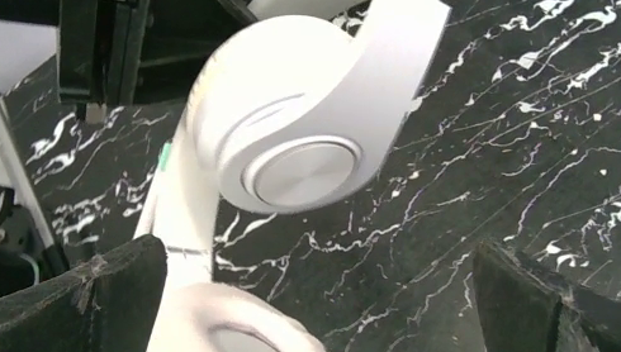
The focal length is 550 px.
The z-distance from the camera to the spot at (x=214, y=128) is 20.1 cm.
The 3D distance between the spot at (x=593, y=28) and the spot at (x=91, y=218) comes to 50.5 cm.
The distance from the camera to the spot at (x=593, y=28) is 46.2 cm.
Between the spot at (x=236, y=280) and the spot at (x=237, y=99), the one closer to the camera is the spot at (x=237, y=99).
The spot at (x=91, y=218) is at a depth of 56.3 cm.
